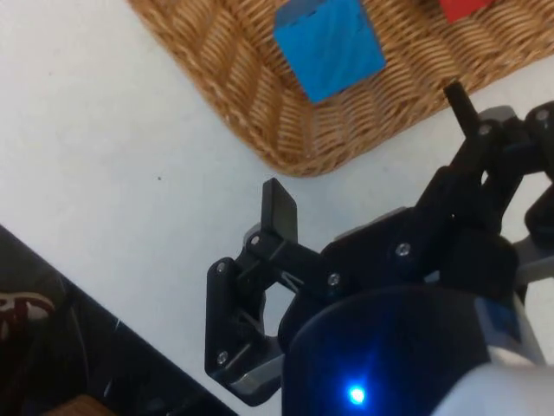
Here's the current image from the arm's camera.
A string stretched from the surface at (90, 262) to the surface at (411, 30) would measure 14.0 inches.
The estimated depth of the surface at (123, 311) from the camera is 21.5 inches.
Seen from the camera, the surface at (254, 53) lies at a depth of 14.0 inches.
Depth-wise, of the surface at (411, 30) and the surface at (90, 262), the nearer is the surface at (411, 30).
From the viewpoint, the surface at (54, 264) is farther than the surface at (217, 190) by approximately 2.8 inches.
Relative to the camera, the surface at (338, 117) sits at a depth of 14.2 inches.
